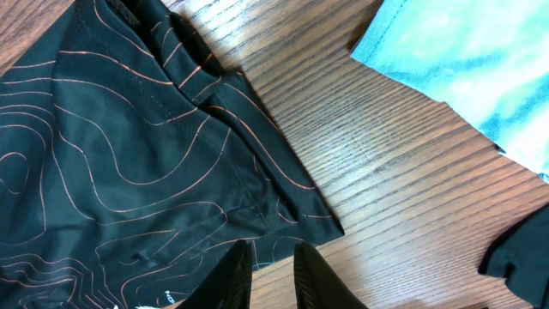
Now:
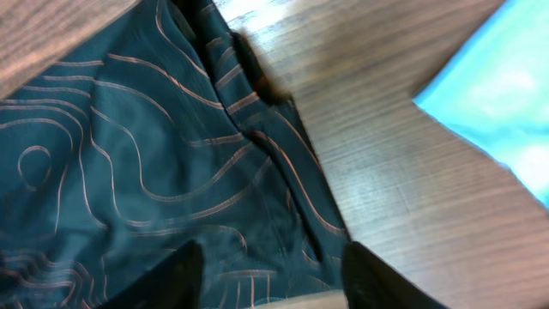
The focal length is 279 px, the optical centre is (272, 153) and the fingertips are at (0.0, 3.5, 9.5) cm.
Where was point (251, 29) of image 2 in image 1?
[192, 10]
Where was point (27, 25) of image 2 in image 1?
out of view
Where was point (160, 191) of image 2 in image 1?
[138, 177]
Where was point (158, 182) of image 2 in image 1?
[133, 168]
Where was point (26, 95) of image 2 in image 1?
out of view
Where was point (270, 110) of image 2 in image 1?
[219, 82]
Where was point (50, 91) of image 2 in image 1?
[13, 96]
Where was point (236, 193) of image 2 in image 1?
[209, 168]
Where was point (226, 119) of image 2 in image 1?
[180, 97]
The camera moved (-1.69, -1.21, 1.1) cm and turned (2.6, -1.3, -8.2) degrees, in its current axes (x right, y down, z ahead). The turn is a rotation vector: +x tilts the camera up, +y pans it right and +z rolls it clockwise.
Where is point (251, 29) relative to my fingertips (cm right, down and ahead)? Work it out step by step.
In image 1: (192, 10)
Lens distortion: small
With the camera's turn undone = (192, 10) rotated by (-2.6, 1.3, 8.2) degrees = (220, 17)
Parallax in x = 220 − 251 = -31 px
Pixels from centre = 220 − 272 = -52 px
Depth = (focal length × move right − pixels from centre × move ahead) / parallax = (279 × (-1.69) − (-52) × 1.1) / (-31) = (-471.51 − (-57.2)) / (-31) = -414.31 / (-31) = 13.4 cm
Right of the camera = (x − centre x) × depth / focal length = (251 − 272) × 13.4 / 279 = -1.0 cm
Down from the camera = (y − centre y) × depth / focal length = (29 − 153) × 13.4 / 279 = -6.0 cm
From the fingertips = (right, down, depth) − fingertips = (-1.0, -6.0, 13.4) − (0.0, 3.5, 9.5) = (-1.0, -9.5, 3.9) cm
If I closed now, would that point be between the fingertips? no
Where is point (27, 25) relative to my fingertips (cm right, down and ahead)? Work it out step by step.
In image 1: out of view, so can't triangulate
Depth by eye ≈ 13.5 cm
Right of the camera ≈ -12.0 cm
Down from the camera ≈ -6.3 cm
From the fingertips = (right, down, depth) − fingertips = (-12.0, -6.3, 13.5) − (0.0, 3.5, 9.5) = (-12.0, -9.8, 4.0) cm
If I closed now, would that point be between the fingertips? no
